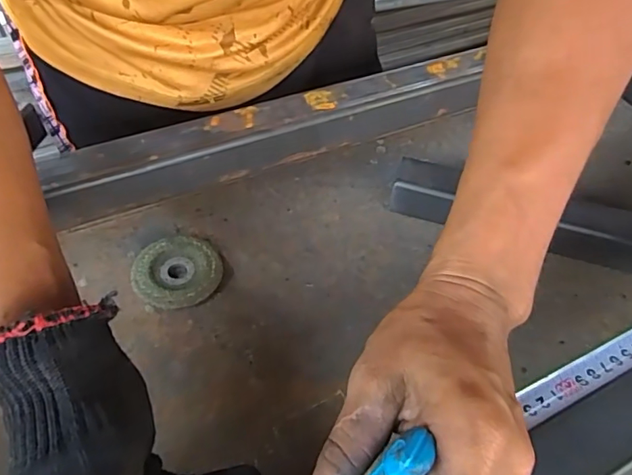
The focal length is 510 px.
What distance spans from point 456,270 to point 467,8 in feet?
4.478

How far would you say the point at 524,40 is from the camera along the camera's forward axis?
0.806ft

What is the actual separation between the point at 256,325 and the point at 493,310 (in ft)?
0.709

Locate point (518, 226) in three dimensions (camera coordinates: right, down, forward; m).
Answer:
(0.096, -0.005, 0.236)

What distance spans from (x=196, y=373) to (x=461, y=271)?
223 millimetres

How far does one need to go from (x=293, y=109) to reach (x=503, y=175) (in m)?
0.221

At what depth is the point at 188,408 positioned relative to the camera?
352 millimetres

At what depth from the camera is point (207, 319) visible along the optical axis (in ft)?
1.310

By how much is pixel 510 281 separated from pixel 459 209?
0.141 feet

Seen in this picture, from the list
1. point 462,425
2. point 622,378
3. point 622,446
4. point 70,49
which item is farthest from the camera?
point 70,49

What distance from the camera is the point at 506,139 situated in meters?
0.243

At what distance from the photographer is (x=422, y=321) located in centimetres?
21.5

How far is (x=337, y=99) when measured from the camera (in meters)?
0.432

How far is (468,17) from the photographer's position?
1395mm

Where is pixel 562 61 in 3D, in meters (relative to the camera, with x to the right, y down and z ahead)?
(0.118, -0.084, 0.240)

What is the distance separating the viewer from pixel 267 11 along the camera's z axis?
41.1cm

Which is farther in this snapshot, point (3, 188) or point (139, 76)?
point (139, 76)

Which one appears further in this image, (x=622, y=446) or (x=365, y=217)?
(x=365, y=217)

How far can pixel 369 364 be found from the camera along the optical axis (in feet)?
0.683

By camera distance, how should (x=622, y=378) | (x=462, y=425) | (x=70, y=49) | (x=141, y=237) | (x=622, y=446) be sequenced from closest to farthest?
(x=462, y=425) → (x=622, y=446) → (x=622, y=378) → (x=70, y=49) → (x=141, y=237)

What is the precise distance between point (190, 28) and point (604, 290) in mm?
414

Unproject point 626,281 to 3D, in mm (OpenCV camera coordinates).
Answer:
(280, 40, 445)
